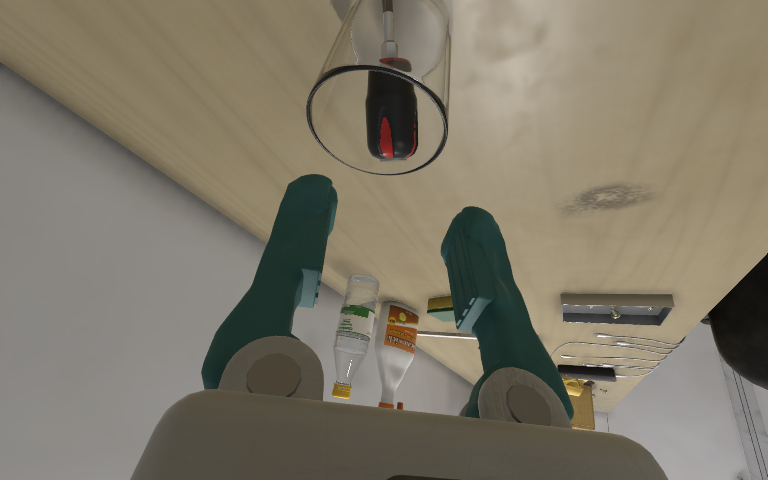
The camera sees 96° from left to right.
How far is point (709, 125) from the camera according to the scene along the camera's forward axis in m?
0.260

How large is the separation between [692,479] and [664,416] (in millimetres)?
287

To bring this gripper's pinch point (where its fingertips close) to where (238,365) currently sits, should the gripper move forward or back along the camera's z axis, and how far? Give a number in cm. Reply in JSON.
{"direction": "back", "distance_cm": 6.0}

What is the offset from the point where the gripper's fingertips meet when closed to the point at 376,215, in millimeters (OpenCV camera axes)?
(-13, -25, 336)

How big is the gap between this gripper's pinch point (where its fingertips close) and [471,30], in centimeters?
17.6

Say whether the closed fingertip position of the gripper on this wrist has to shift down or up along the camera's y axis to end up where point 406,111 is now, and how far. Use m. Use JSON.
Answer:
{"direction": "up", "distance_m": 0.067}

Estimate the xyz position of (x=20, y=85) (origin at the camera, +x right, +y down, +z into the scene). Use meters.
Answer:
(-0.352, -0.150, 0.336)

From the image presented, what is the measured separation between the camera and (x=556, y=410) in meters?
0.070

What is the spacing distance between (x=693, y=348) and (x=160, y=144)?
269.5 centimetres

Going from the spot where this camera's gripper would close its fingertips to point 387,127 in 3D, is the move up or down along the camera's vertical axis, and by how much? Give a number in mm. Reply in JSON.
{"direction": "up", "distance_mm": 58}

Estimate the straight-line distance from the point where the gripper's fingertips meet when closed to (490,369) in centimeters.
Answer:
6.1

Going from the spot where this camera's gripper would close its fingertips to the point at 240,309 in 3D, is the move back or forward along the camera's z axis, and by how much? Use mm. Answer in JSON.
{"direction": "back", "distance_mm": 50}

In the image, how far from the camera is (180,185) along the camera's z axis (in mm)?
474

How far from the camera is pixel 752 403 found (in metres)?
1.792

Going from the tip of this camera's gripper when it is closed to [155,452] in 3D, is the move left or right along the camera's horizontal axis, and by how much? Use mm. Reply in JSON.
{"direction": "left", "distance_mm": 28}

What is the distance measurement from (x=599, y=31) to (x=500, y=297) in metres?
0.216

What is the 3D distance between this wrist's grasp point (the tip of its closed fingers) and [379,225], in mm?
359

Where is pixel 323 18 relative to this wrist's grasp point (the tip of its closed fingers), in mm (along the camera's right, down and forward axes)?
(-44, -144, 114)

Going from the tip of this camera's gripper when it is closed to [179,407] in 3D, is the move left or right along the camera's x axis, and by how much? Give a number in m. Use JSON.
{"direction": "left", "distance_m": 0.028}

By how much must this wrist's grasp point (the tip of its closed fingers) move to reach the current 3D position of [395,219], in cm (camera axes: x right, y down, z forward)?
(1.2, -2.0, 33.7)
